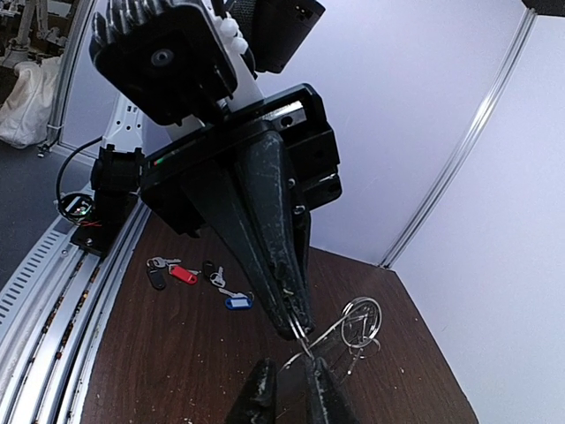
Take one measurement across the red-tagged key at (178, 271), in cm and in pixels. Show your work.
Actual span: about 5.2 cm
Endpoints: (169, 267), (197, 281)
Span in pixels = sqrt((197 - 169)^2 + (281 - 267)^2) = 31 px
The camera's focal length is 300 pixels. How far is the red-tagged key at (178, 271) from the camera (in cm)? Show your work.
Depth = focal length * actual span / span in pixels = 300 * 5.2 / 31 = 50.3 cm
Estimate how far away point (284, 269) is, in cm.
10.7
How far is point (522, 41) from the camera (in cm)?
58.2
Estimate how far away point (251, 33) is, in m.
0.162
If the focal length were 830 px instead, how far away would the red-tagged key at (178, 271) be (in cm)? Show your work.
Depth = focal length * actual span / span in pixels = 830 * 5.2 / 31 = 139.2 cm
